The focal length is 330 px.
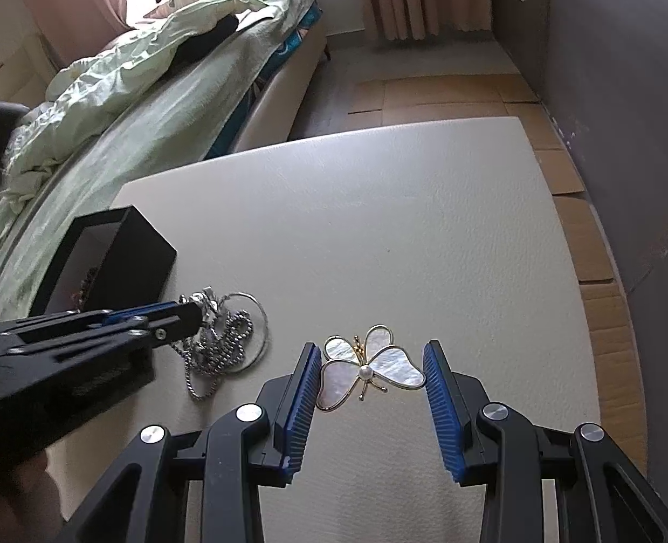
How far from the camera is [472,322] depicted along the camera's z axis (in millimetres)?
153

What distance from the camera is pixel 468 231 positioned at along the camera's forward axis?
0.180 meters

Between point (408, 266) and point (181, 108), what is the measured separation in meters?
0.510

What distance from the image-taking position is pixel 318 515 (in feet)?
0.408

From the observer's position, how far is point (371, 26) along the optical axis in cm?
122.9

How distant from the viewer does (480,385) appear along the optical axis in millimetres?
89

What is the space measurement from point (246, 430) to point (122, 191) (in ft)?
1.276

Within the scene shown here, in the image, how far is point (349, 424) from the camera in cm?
14.5

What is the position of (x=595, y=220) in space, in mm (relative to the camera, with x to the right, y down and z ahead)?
(613, -120, 600)

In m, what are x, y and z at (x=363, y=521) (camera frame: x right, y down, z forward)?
(0.010, 0.112, 0.118)

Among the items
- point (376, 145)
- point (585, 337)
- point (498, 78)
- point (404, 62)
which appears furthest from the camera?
point (404, 62)

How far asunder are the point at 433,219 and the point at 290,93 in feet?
3.033

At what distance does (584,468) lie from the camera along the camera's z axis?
47 millimetres

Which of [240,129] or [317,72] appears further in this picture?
[317,72]

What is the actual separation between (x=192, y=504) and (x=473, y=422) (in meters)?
0.164

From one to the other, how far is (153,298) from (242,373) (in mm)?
104

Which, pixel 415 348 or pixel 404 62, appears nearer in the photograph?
pixel 415 348

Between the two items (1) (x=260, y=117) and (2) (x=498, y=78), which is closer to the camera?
(1) (x=260, y=117)

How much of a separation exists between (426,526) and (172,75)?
0.847 metres

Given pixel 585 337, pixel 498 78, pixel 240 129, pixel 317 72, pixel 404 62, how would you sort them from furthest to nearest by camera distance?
pixel 317 72, pixel 404 62, pixel 498 78, pixel 240 129, pixel 585 337

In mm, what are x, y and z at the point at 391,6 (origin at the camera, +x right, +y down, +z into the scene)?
(217, -1172, 1110)

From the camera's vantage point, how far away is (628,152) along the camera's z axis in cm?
43.2

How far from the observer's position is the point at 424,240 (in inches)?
7.35
